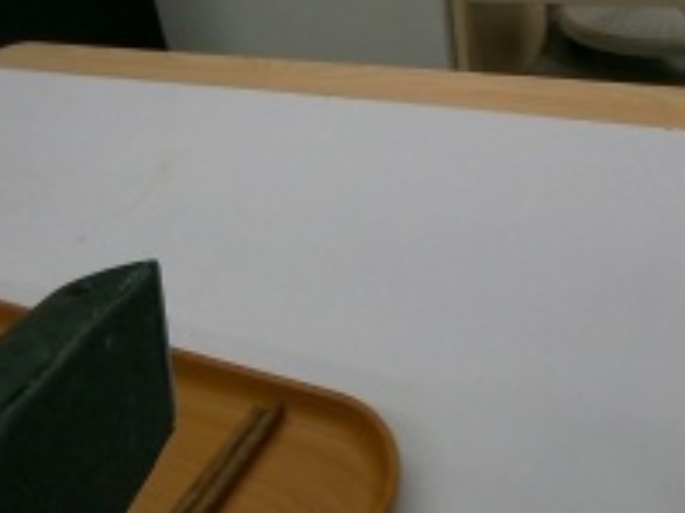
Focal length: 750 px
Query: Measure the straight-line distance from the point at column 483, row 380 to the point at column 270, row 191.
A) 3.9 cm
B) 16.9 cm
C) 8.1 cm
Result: B
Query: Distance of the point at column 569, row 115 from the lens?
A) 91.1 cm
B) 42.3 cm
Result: B
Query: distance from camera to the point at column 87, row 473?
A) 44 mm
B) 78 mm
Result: B
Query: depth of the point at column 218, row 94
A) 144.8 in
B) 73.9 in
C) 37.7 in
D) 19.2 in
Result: D
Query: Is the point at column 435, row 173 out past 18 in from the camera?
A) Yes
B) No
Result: B
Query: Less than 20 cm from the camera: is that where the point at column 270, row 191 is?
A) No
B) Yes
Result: A
